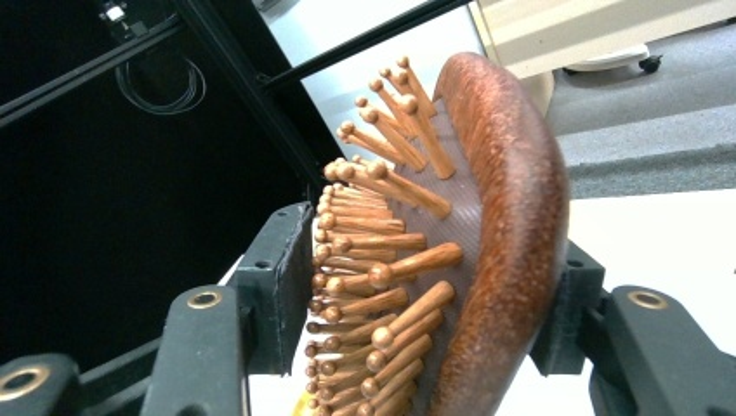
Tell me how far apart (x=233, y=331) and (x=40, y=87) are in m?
1.29

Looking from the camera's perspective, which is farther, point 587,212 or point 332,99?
point 332,99

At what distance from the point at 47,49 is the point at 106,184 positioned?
1.306ft

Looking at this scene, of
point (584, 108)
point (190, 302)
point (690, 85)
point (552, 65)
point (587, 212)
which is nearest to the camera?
point (190, 302)

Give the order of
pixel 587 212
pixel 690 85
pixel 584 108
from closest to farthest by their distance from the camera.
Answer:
pixel 587 212 < pixel 690 85 < pixel 584 108

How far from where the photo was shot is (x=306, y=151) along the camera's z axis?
145.9 cm

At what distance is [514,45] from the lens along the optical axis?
116.7 cm

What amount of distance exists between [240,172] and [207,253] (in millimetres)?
329

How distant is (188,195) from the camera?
1.32 m

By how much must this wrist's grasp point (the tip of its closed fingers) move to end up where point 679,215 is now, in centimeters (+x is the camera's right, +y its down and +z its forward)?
(22.1, -0.1, 16.3)

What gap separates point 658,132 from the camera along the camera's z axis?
1.18 m

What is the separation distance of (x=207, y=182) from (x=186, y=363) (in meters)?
1.42

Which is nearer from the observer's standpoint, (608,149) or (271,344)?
(271,344)

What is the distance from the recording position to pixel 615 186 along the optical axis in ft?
3.66

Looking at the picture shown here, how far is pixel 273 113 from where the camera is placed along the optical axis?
1373 mm

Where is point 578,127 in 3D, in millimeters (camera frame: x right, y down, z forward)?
(795, -301, 1406)

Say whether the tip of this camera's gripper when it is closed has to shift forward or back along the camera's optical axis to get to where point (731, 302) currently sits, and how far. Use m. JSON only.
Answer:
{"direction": "forward", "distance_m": 0.089}

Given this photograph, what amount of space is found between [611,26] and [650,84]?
0.51 m

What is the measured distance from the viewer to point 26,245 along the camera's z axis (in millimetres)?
1008

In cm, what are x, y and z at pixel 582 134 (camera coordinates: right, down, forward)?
(78.2, -26.7, 136.1)

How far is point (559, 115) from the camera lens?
5.008 feet

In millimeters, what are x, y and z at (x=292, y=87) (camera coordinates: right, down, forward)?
(-257, -416, 1301)

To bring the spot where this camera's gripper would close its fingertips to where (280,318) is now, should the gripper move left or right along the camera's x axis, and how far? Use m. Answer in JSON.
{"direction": "left", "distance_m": 0.028}

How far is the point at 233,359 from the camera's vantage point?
6.1 centimetres

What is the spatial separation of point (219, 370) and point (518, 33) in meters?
1.30

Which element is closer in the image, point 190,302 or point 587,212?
point 190,302

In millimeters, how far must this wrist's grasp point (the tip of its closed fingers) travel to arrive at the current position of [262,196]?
1468
